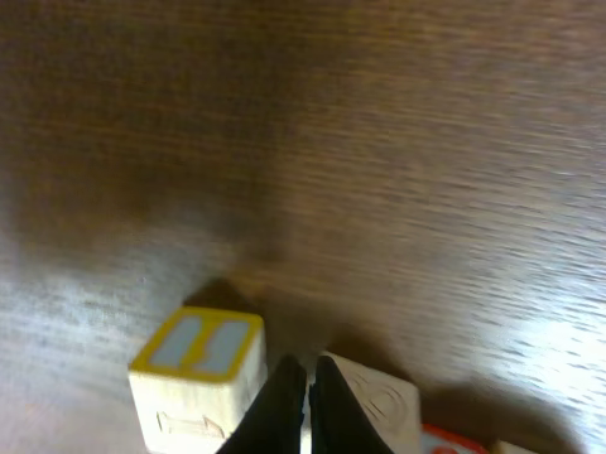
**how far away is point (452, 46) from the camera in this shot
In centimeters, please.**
9 centimeters

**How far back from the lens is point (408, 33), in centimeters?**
9 centimeters

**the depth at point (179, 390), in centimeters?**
10 centimeters

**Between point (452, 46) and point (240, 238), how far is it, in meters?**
0.07 meters

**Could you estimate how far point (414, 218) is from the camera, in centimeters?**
10 centimeters

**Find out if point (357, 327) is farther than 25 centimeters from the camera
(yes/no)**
no

